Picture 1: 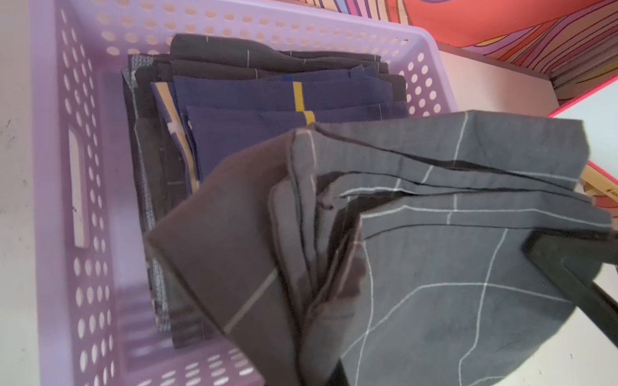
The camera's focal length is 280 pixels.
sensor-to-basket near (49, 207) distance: 0.139 m
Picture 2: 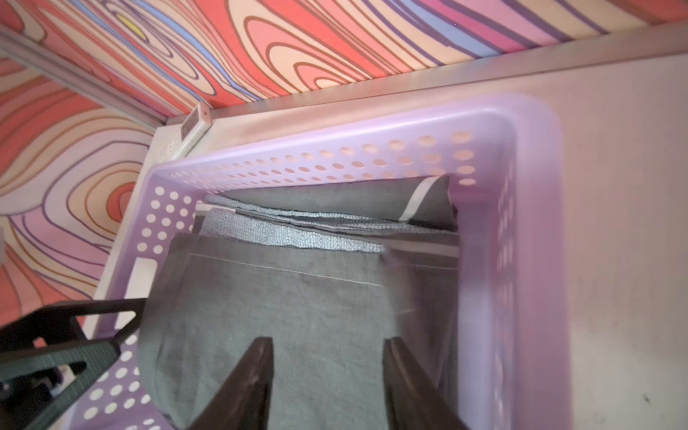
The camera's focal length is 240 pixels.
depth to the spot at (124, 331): 0.236 m
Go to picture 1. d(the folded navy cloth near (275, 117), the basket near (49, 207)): 0.153 m
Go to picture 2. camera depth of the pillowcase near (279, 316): 0.194 m
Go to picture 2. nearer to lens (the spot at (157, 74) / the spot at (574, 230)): the spot at (574, 230)
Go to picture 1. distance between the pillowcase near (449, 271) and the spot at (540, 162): 0.077 m
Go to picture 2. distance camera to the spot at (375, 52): 0.232 m
